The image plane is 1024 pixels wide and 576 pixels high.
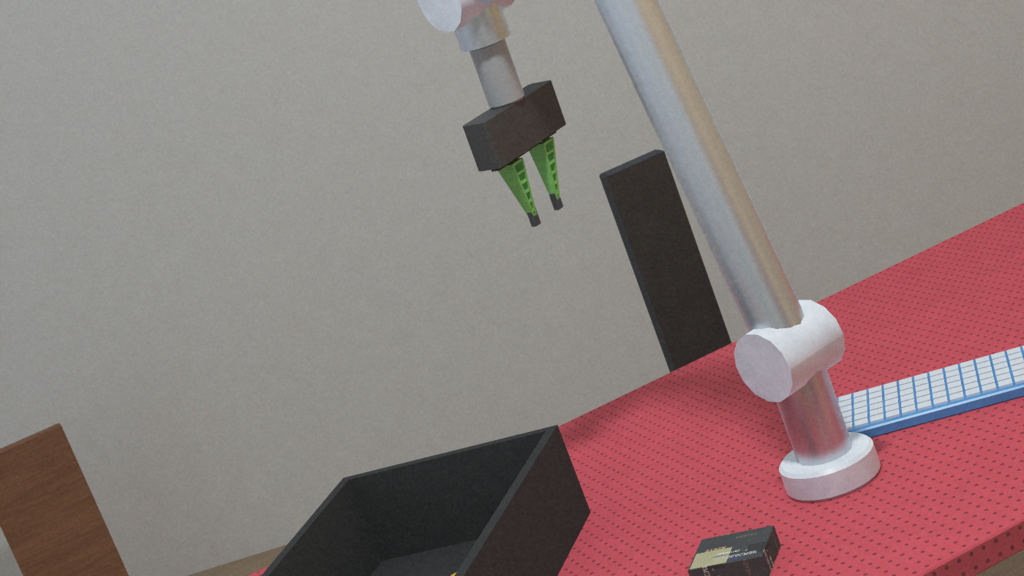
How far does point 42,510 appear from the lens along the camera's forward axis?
4.180m

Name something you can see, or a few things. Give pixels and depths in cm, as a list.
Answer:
- box (737,554): 186.6 cm

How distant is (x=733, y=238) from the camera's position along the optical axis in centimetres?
194.2

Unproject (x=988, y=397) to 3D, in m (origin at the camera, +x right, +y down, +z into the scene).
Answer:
(0.548, 0.126, 2.062)

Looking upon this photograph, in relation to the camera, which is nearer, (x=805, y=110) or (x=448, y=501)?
(x=448, y=501)

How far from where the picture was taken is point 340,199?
14.359 feet

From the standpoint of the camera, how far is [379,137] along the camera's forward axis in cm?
432.4

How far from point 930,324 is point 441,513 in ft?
2.321

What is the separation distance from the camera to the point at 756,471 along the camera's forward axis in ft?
6.991

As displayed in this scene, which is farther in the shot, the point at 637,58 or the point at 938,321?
the point at 938,321

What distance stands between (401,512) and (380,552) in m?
0.067

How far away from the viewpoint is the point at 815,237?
428.9 cm

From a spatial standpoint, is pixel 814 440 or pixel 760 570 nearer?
pixel 760 570

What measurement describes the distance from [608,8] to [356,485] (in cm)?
71.2

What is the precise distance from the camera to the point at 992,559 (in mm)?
1760

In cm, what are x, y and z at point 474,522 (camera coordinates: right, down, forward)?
(-4.7, 29.2, 223.5)

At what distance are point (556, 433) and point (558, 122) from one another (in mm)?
386

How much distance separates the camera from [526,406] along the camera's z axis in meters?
4.477
